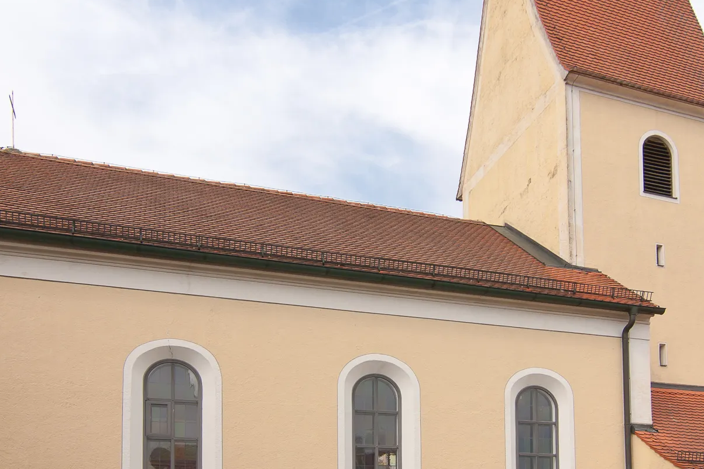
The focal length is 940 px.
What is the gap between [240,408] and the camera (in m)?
14.0

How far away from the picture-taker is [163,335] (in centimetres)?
1377

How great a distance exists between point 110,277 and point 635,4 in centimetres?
1560

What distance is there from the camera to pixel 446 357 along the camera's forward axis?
15755mm

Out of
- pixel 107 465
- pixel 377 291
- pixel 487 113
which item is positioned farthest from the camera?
pixel 487 113

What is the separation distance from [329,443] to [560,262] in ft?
22.9

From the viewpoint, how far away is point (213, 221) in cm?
1593

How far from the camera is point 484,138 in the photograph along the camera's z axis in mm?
23823

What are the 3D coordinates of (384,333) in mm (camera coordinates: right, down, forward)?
(530, 1633, 15363)

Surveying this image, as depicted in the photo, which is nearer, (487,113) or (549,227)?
(549,227)

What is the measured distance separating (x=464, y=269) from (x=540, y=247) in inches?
175

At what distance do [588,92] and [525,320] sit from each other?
6.19 m

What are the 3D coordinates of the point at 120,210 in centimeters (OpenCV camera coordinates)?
(-377, -39, 1528)

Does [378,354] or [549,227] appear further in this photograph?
[549,227]

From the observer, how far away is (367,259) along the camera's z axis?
610 inches

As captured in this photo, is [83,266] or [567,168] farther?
[567,168]

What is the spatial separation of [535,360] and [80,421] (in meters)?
7.85

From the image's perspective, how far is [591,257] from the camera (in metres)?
19.3

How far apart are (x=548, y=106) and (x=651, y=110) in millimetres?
2420

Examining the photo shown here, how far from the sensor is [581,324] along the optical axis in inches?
671

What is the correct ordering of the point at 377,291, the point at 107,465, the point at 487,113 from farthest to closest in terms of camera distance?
1. the point at 487,113
2. the point at 377,291
3. the point at 107,465

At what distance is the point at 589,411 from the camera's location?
16.7m

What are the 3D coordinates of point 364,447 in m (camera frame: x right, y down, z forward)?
(0.20, 3.44, 15.02)
